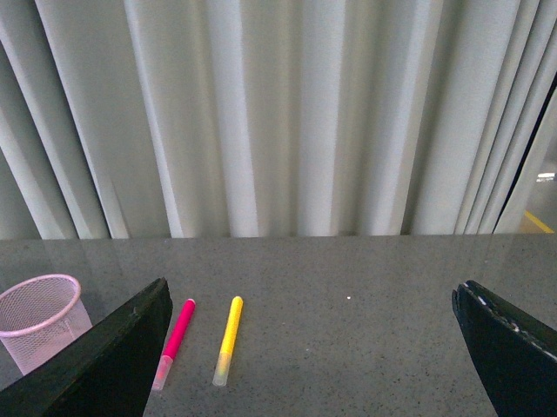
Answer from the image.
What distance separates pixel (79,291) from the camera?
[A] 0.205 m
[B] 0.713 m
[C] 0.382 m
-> [C]
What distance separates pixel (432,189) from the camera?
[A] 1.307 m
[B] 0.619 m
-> [B]
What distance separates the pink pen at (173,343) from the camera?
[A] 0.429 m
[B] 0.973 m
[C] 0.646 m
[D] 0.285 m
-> [A]
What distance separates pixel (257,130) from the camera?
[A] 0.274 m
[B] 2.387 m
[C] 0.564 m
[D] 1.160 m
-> [C]
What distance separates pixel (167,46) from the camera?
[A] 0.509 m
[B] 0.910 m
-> [A]
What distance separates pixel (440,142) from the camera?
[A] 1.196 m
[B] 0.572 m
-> [B]
